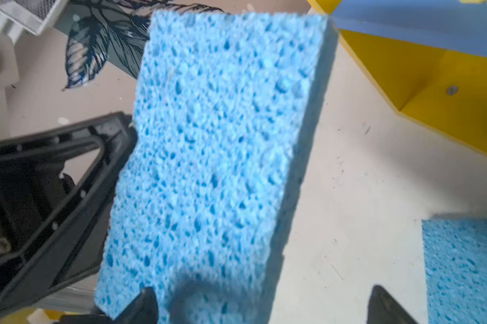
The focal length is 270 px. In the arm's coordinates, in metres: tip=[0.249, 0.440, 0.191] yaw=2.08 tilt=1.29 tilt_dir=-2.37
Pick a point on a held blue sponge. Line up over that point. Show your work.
Held blue sponge: pixel (212, 178)
Going straight down, the gripper lands at: (260, 299)
Offset right in the image ~ 0.004 m
Offset up in the image ~ 0.031 m
Image right, in the arm's axes = (cos(yaw), sin(yaw)) = (cos(2.08), sin(2.08)) = (-0.487, 0.873)
Image up, in the arm's axes = (-sin(yaw), cos(yaw)) = (-0.873, -0.487)
Move = offset right * image right + offset up * image up = 0.004 * (-0.487, 0.873) + 0.031 * (-0.873, -0.487) = (-0.029, -0.012) m
Goal = tip + move = (0.249, 0.440) + (-0.029, -0.012) = (0.220, 0.428) m
Distance to move = sqrt((-0.029)**2 + (-0.012)**2) = 0.031 m
Already lined up (within 0.02 m)? 0.031 >= 0.02, so no
